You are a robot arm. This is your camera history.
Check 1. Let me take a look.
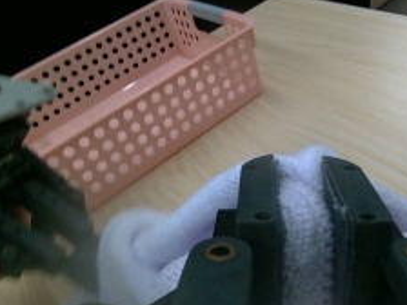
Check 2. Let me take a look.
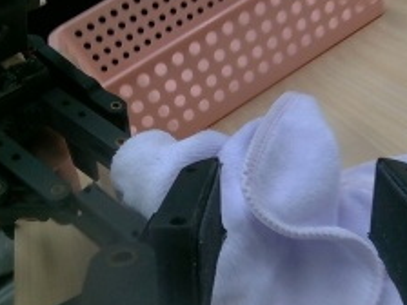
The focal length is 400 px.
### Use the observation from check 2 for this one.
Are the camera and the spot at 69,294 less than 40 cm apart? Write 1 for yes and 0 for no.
1

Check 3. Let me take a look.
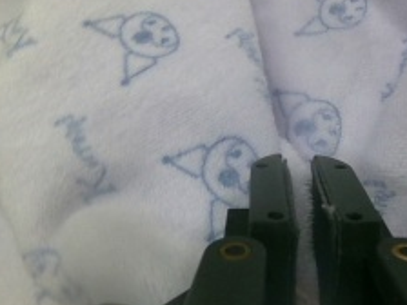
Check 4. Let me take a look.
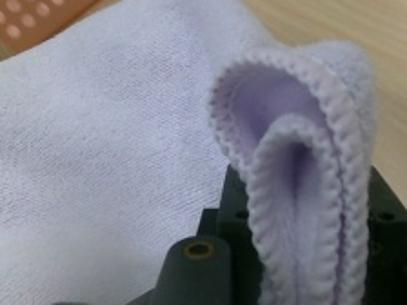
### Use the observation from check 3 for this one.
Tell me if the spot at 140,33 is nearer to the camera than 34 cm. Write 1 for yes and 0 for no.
1

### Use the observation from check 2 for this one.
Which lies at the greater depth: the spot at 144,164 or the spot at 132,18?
The spot at 132,18.

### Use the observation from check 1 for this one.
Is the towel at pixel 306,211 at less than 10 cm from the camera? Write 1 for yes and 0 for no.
1

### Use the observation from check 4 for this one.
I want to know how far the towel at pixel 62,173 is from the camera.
Roughly 17.0 cm.

